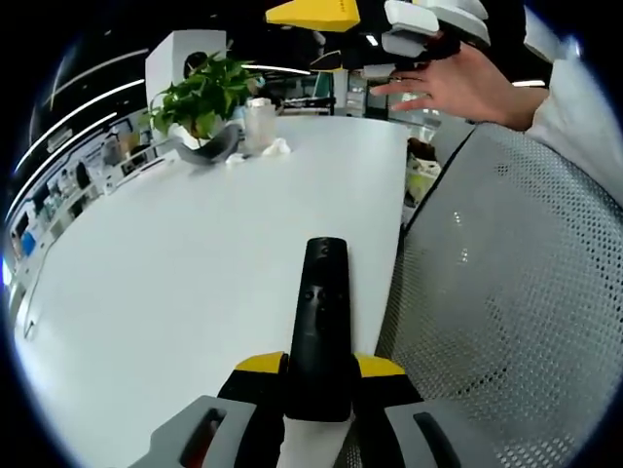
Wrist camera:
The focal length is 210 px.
Camera distance of the potted plant at (200, 102)? A rough figure will do. Use a full sentence.
=> The camera is separated from the potted plant at (200, 102) by 348 mm.
the black remote control at (321, 355), width
A rough figure will do. Use a full sentence.
=> To fit around the black remote control at (321, 355), the fingers should spread 33 mm.
